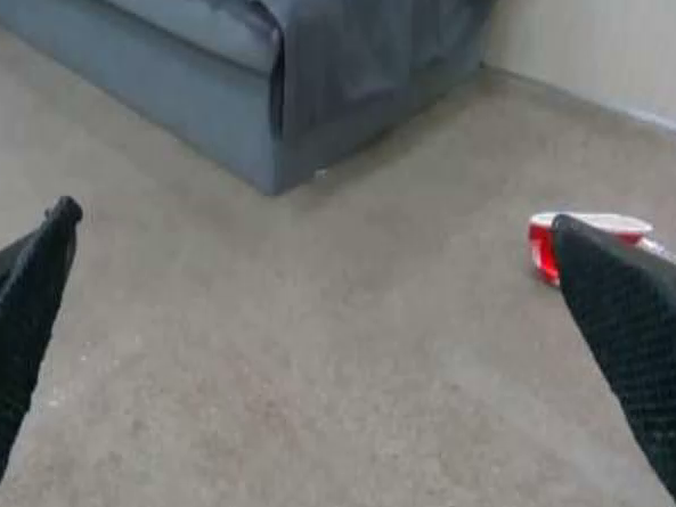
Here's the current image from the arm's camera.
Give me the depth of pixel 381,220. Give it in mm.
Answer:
925 mm
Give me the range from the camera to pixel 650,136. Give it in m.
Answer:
1.217 m
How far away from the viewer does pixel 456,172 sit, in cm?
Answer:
105.8 cm
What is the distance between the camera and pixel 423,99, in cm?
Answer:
123.3 cm
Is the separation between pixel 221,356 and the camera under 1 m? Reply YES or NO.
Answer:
YES
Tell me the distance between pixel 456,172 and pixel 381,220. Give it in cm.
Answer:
21.1 cm
